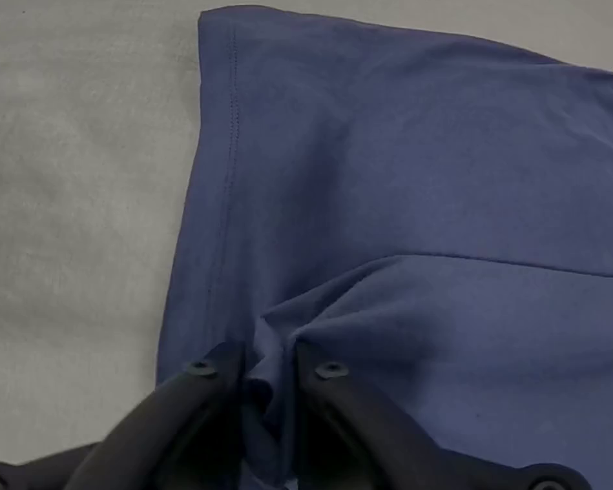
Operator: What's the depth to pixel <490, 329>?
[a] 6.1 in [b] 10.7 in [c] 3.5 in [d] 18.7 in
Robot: [a]
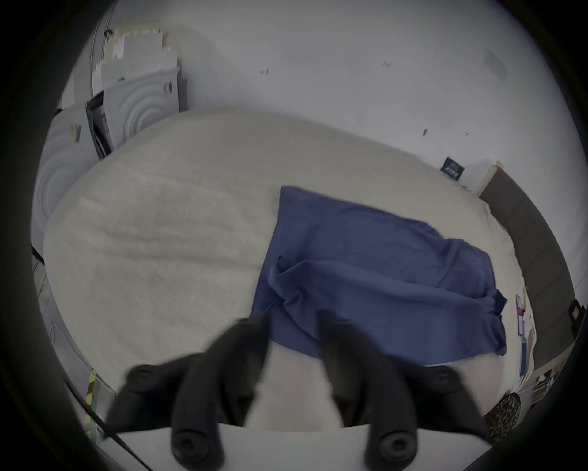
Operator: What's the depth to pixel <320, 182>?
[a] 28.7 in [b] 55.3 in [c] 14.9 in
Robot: [c]
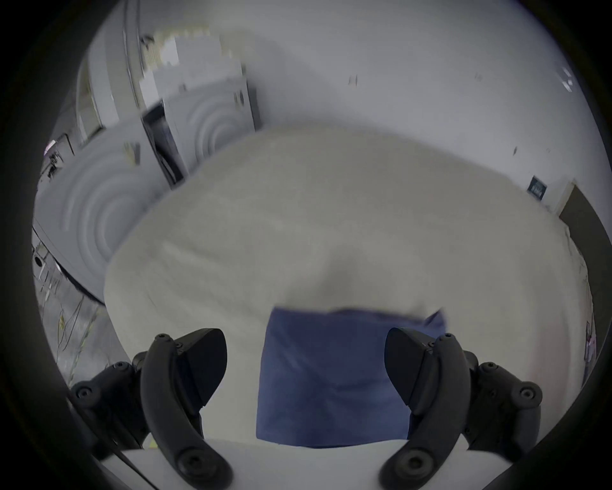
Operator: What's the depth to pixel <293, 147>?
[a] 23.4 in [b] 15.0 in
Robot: [a]
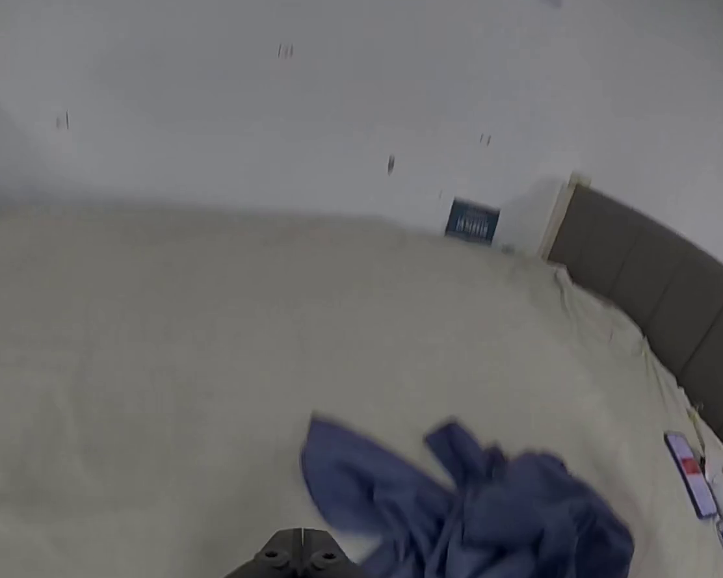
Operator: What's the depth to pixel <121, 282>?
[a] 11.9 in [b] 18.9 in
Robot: [b]
